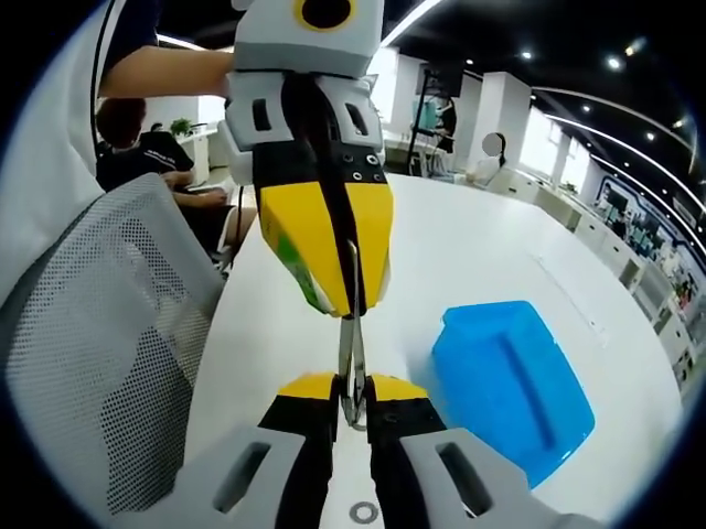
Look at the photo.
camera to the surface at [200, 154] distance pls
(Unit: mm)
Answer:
It's about 2434 mm away.
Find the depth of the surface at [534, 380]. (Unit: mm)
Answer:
172 mm or so.
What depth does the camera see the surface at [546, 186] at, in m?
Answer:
2.171 m, roughly.
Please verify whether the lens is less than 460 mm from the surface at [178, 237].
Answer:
Yep.
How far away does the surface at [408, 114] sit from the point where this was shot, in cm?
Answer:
About 342.1 cm.
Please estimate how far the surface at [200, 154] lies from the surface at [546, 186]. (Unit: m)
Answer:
Roughly 4.730 m.
